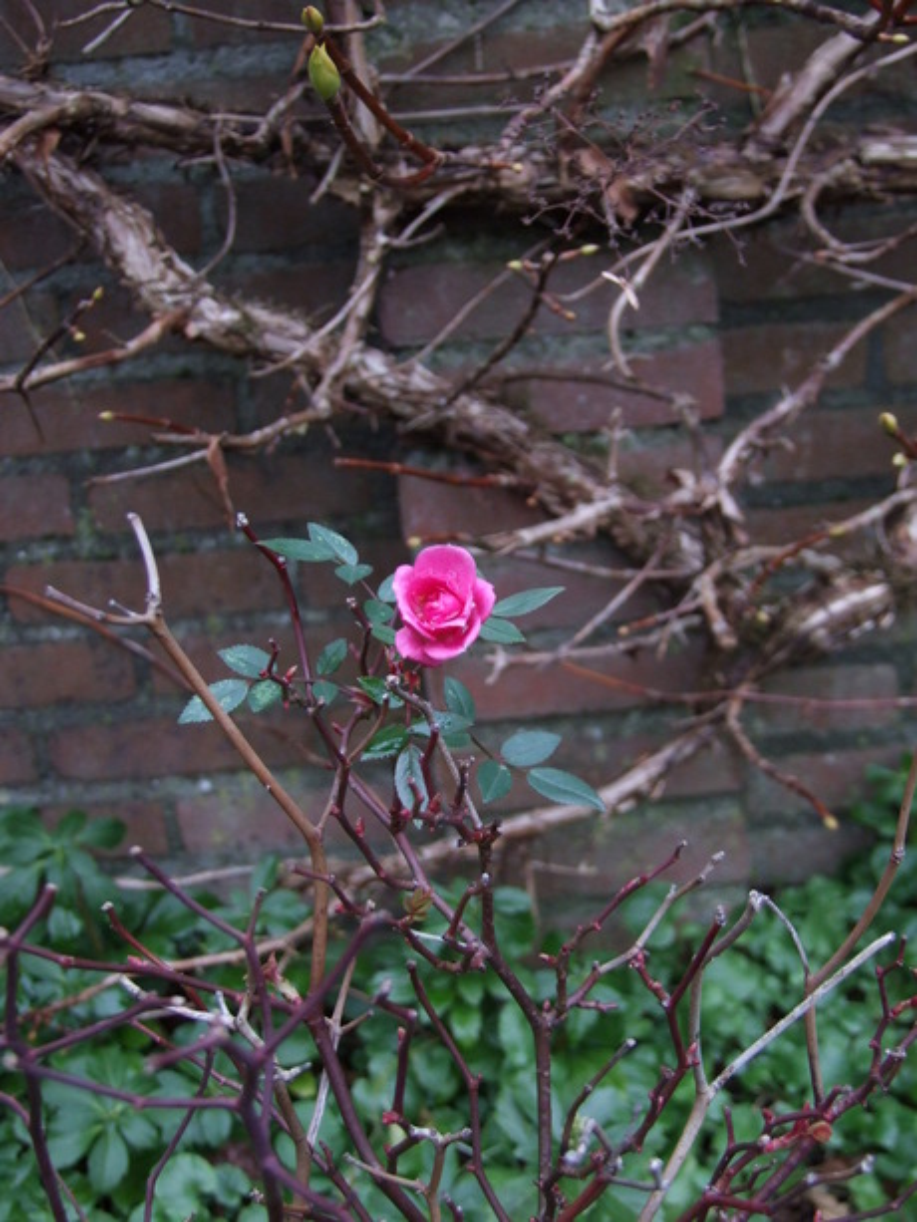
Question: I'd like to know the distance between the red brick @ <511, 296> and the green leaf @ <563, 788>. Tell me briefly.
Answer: roughly 47.3 centimeters

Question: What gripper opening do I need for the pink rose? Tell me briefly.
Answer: Maybe 4.9 centimeters.

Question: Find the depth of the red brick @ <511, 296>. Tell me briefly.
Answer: About 111.9 centimeters.

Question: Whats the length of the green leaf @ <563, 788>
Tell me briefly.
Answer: About 3.5 centimeters, I think.

